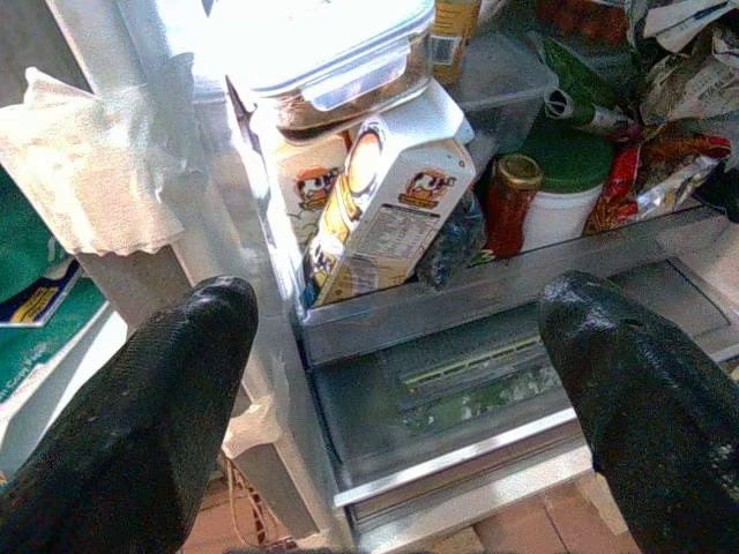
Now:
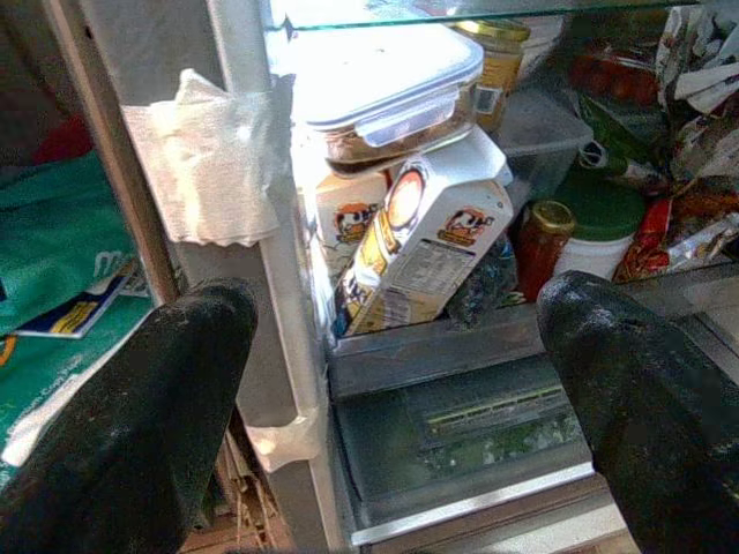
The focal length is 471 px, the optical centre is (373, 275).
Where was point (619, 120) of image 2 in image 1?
[587, 63]
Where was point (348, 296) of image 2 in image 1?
[314, 265]
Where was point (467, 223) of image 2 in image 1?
[428, 185]
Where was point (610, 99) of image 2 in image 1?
[579, 40]
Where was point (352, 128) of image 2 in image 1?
[299, 92]
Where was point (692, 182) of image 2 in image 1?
[661, 126]
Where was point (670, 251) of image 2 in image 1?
[639, 199]
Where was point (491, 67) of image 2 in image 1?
[447, 13]
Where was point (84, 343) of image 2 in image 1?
[47, 331]
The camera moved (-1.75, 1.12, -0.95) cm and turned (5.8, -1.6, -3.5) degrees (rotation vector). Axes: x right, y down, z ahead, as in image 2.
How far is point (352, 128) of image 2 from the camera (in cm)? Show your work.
In image 1: (299, 92)
Lens distortion: small
Without the rotation = (299, 92) rotated by (-5.8, 1.6, 3.5) degrees = (324, 142)
Disparity in x = 324 − 352 = -28 px
Pixels from centre = 324 − 373 = -49 px
Depth = (focal length × move right − pixels from centre × move ahead) / disparity = (471 × (-1.75) − (-49) × (-0.95)) / (-28) = (-824.25 − 46.55) / (-28) = -870.8 / (-28) = 31.1 cm
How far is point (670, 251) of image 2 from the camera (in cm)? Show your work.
In image 1: (639, 199)
Lens distortion: small
Without the rotation = (639, 199) rotated by (-5.8, 1.6, 3.5) degrees = (657, 263)
Disparity in x = 657 − 670 = -13 px
Pixels from centre = 657 − 373 = 284 px
Depth = (focal length × move right − pixels from centre × move ahead) / disparity = (471 × (-1.75) − 284 × (-0.95)) / (-13) = (-824.25 − (-269.8)) / (-13) = -554.45 / (-13) = 42.7 cm
